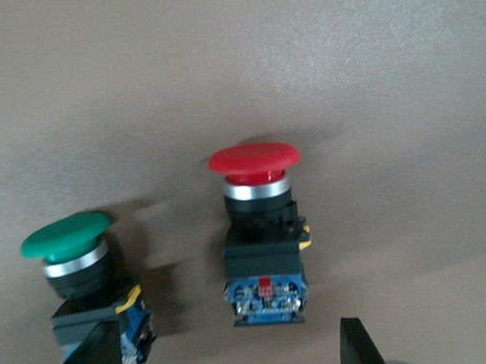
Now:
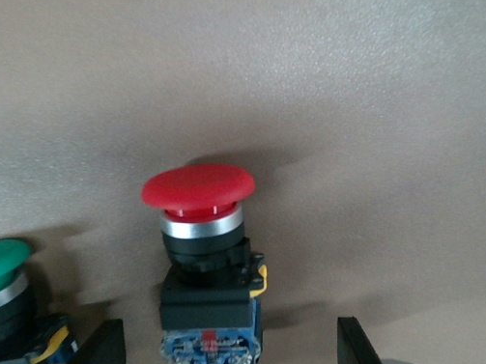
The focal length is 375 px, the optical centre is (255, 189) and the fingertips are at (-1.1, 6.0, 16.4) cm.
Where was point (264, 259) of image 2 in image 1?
[306, 221]
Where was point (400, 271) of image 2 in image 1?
[421, 231]
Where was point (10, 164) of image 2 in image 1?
[90, 149]
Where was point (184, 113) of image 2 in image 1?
[235, 101]
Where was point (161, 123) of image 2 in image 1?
[216, 110]
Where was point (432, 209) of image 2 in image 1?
[446, 175]
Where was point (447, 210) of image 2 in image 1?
[460, 175]
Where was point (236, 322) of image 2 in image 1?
[287, 269]
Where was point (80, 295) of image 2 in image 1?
[149, 260]
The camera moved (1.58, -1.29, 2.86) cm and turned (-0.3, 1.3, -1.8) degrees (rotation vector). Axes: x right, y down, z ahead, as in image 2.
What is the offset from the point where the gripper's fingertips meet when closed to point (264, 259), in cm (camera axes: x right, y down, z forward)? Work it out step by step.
In image 1: (306, 221)
Lens distortion: small
With the camera's turn undone = (306, 221) rotated by (0.3, -1.3, 1.8) degrees = (296, 220)
Shift in y = 220 − 259 = -39 px
Pixels from centre = 220 − 189 = 31 px
Depth = (focal length × move down − pixels from centre × move ahead) / shift = (375 × (-1.29) − 31 × 2.86) / (-39) = (-483.75 − 88.66) / (-39) = -572.41 / (-39) = 14.7 cm
Right of the camera = (x − centre x) × depth / focal length = (264 − 255) × 14.7 / 375 = 0.4 cm
Down from the camera = (y − centre y) × depth / focal length = (259 − 189) × 14.7 / 375 = 2.7 cm
From the fingertips = (right, down, depth) − fingertips = (0.4, 2.7, 14.7) − (-1.1, 6.0, 16.4) = (1.5, -3.3, -1.7) cm
Between the fingers? no
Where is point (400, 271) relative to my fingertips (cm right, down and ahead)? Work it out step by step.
In image 1: (421, 231)
Lens distortion: small
With the camera's turn undone = (421, 231) rotated by (0.3, -1.3, 1.8) degrees = (409, 234)
Shift in y = 234 − 271 = -37 px
Pixels from centre = 234 − 189 = 45 px
Depth = (focal length × move down − pixels from centre × move ahead) / shift = (375 × (-1.29) − 45 × 2.86) / (-37) = (-483.75 − 128.7) / (-37) = -612.45 / (-37) = 16.6 cm
Right of the camera = (x − centre x) × depth / focal length = (400 − 255) × 16.6 / 375 = 6.4 cm
Down from the camera = (y − centre y) × depth / focal length = (271 − 189) × 16.6 / 375 = 3.6 cm
From the fingertips = (right, down, depth) − fingertips = (6.4, 3.6, 16.6) − (-1.1, 6.0, 16.4) = (7.5, -2.4, 0.2) cm
Between the fingers? no
